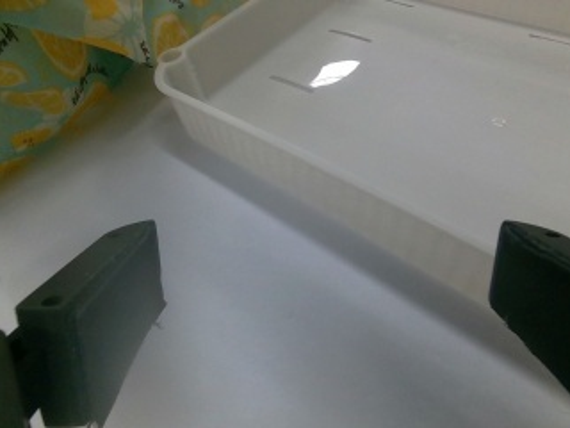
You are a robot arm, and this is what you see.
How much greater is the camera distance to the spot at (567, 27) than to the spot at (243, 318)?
Approximately 7.3cm
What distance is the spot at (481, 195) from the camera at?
Approximately 17.6cm
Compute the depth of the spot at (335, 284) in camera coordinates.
Approximately 16.1cm
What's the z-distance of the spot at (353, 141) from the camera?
Approximately 20.5cm
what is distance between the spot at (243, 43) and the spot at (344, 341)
Approximately 19.1cm
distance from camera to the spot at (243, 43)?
Approximately 24.5cm
